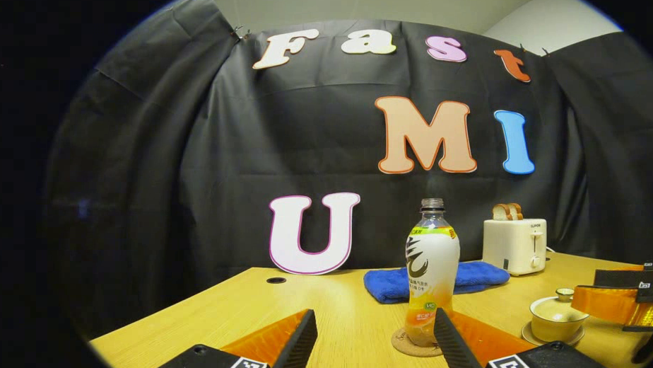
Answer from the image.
Measured from the camera, the closer of the coaster at (415, 344) and the surface at (204, 240) is the coaster at (415, 344).
Comparing the surface at (230, 339) with the surface at (452, 169), the object at greater depth is the surface at (452, 169).
In camera coordinates, the surface at (316, 98) has a depth of eighty-three centimetres.
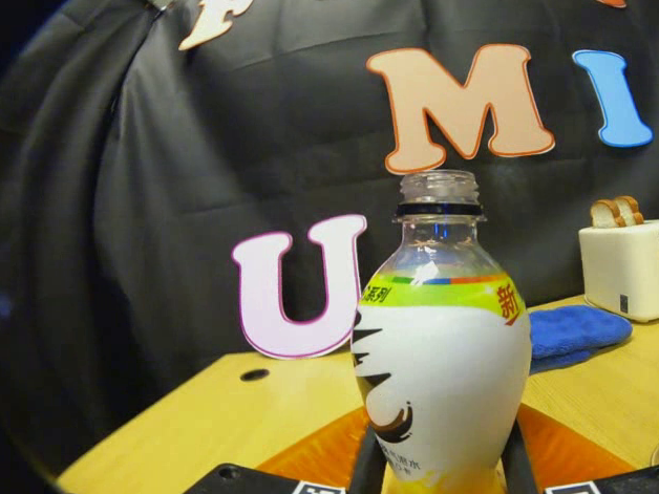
Comparing the surface at (304, 296) with the surface at (400, 270), the object at greater depth is the surface at (304, 296).
In camera coordinates, the surface at (277, 177) has a depth of seventy-four centimetres.
